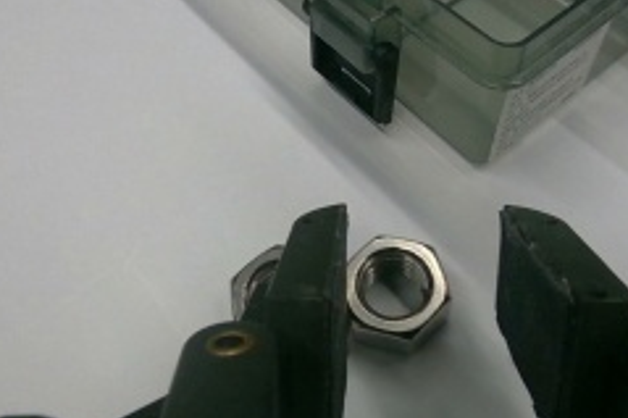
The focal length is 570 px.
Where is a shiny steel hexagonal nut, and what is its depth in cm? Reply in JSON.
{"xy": [398, 285], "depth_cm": 12.7}
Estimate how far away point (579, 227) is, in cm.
13.2
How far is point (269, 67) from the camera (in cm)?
15.9
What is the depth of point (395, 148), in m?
0.144
